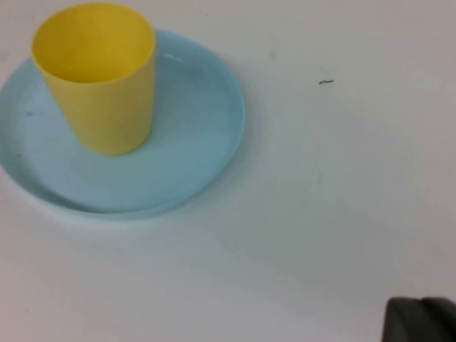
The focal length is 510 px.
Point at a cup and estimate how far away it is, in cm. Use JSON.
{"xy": [94, 49], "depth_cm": 37.0}
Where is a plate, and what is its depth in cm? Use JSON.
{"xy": [194, 139], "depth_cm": 39.2}
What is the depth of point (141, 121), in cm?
36.5
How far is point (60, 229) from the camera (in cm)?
35.1
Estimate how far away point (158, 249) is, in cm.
34.6
